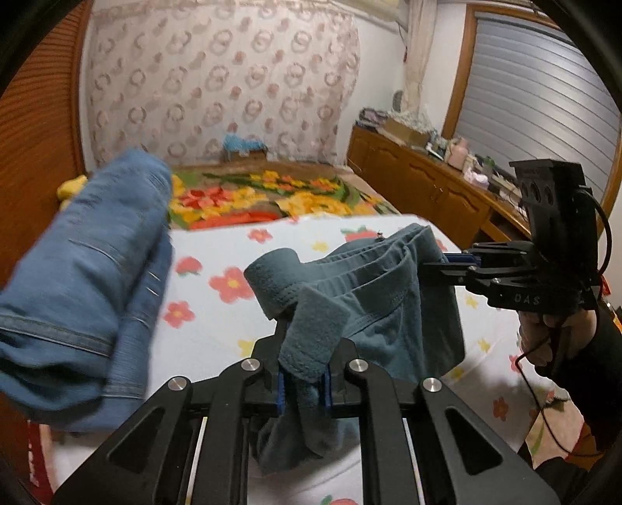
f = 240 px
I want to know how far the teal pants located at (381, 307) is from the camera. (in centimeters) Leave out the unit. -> 14.8
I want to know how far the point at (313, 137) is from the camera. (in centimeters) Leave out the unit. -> 183.9
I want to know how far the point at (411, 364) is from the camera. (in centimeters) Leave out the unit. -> 14.5
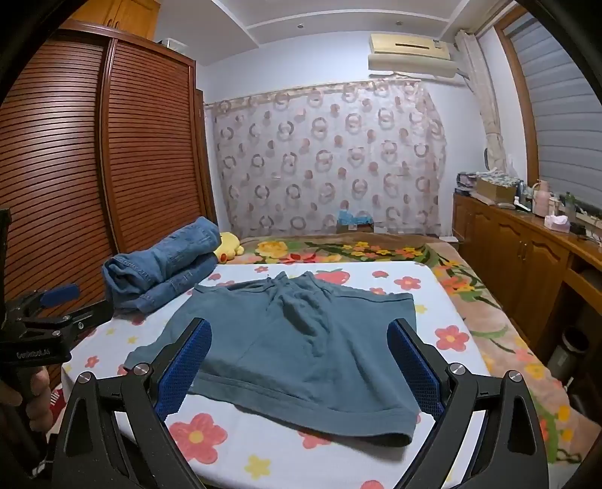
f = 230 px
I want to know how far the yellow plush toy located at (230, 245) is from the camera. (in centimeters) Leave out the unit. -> 129.7
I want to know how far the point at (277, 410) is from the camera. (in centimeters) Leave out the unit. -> 20.5
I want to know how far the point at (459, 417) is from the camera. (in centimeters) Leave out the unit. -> 4.4
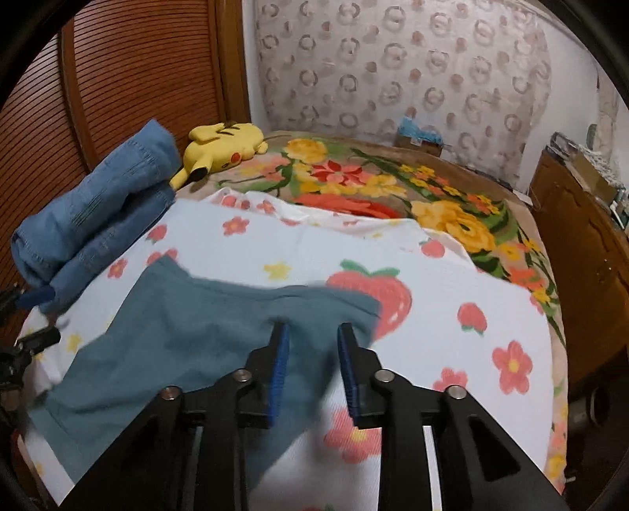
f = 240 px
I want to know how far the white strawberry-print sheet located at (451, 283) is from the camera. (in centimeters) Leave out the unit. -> 20.2
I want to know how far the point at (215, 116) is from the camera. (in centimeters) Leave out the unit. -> 91.0
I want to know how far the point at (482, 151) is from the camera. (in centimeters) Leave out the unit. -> 126.0
